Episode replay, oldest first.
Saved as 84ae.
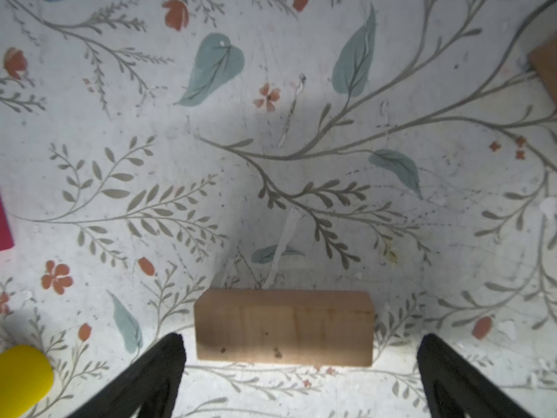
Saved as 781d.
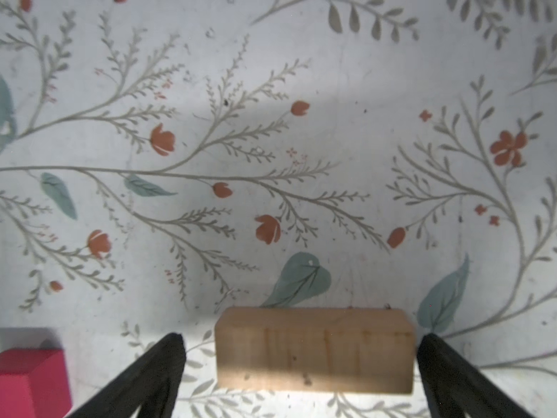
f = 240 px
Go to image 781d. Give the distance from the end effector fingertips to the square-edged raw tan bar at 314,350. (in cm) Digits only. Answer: 0.7
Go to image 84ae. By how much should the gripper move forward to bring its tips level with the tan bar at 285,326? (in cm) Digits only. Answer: 0.7
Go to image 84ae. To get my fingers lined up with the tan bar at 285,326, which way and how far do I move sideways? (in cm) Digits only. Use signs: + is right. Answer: -0.6
